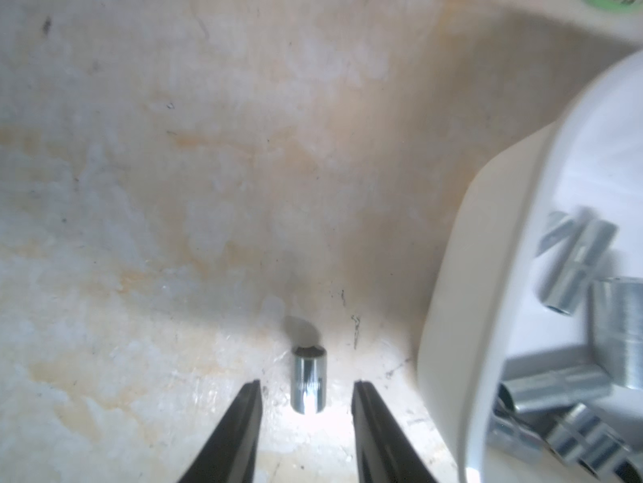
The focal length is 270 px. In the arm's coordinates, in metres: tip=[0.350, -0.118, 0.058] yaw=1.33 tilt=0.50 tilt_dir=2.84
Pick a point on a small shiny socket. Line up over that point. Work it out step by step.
Small shiny socket: at (309, 384)
Going straight down, the gripper lands at: (311, 360)
Error right in the picture ≈ -0.001 m
Error up in the picture ≈ -0.011 m
Picture right, in the arm's axes = (cos(yaw), sin(yaw)) = (cos(1.33), sin(1.33)) = (0.238, 0.971)
Picture up, in the arm's axes = (-sin(yaw), cos(yaw)) = (-0.971, 0.238)
Move = error right × picture right + error up × picture up = -0.001 × (0.238, 0.971) + (-0.011) × (-0.971, 0.238) = (0.010, -0.004) m
New position = tip + move = (0.350, -0.118) + (0.010, -0.004) = (0.360, -0.122) m
Length of the move = √(0.010² + (-0.004)²) = 0.011 m
Lined up already (within 0.02 m)? 0.011 < 0.02, so yes
